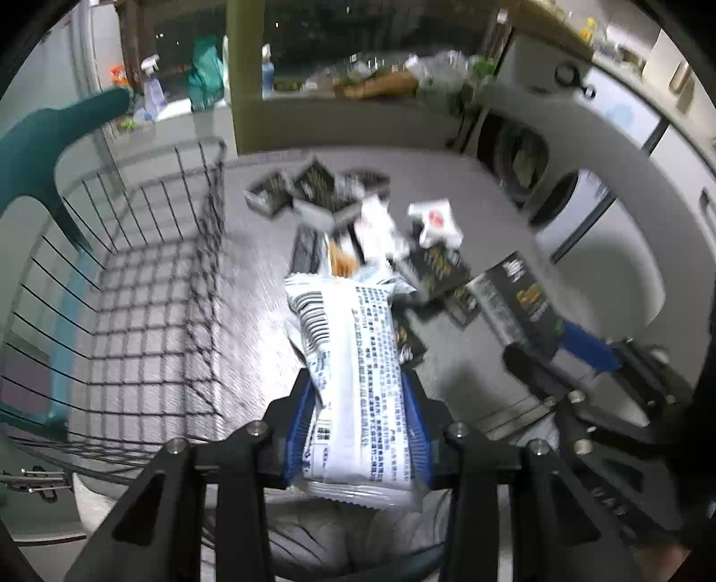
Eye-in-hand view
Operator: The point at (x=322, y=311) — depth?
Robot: 118 mm
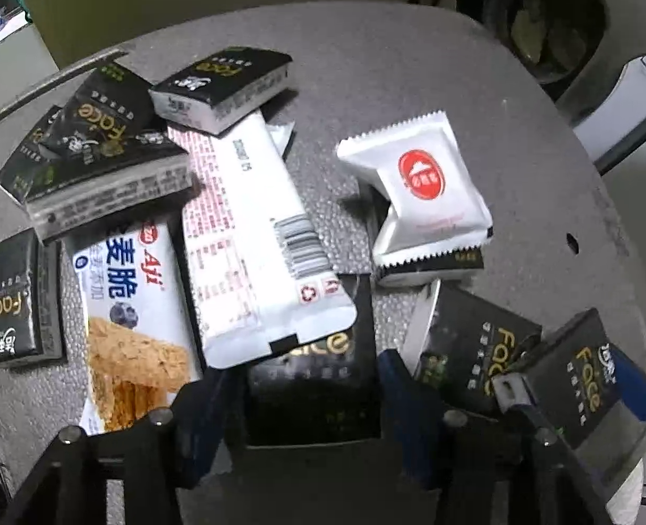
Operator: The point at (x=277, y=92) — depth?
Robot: 162 mm
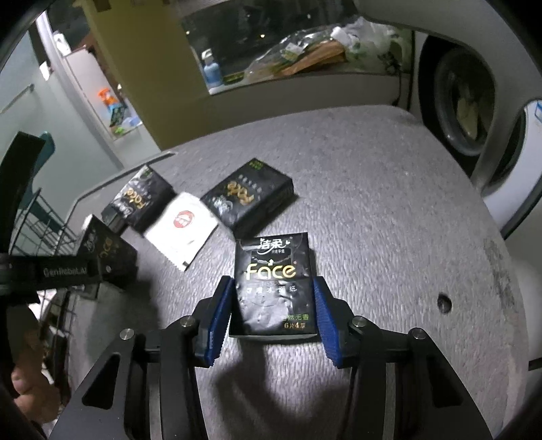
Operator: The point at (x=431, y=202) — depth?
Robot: 125 mm
